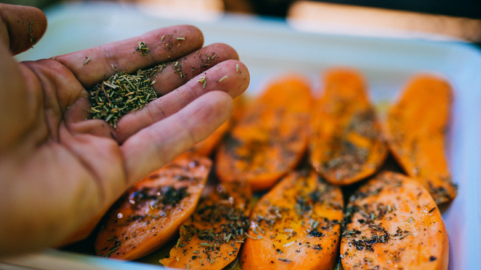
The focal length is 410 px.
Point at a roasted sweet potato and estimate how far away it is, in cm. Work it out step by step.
Location: (423, 133)
Endpoints: (415, 76), (438, 203)
Size in pixels = √((438 − 415)² + (203 − 76)²) = 129 px
Physical size ≈ 10.5 cm
Distance from the camera = focal length × physical size / size in pixels = 410 × 10.5 / 129 = 33.4 cm
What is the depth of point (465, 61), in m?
0.383
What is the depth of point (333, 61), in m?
0.413
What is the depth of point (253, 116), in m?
0.359
